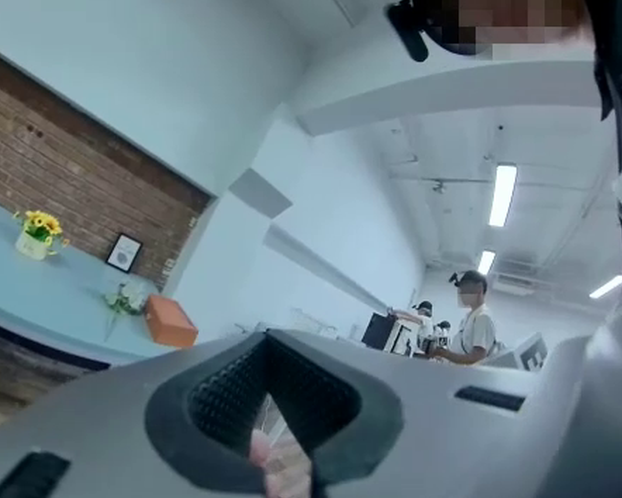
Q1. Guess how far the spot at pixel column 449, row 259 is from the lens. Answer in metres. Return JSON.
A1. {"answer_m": 5.383}

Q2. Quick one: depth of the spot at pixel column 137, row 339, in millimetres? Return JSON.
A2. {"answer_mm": 499}

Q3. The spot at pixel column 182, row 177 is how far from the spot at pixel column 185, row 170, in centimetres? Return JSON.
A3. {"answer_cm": 14.1}

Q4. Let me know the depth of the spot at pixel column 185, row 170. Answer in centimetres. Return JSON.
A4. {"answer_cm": 101.6}

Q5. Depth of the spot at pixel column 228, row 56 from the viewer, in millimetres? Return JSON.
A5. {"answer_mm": 1017}

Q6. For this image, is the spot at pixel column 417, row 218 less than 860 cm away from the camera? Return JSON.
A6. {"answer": true}

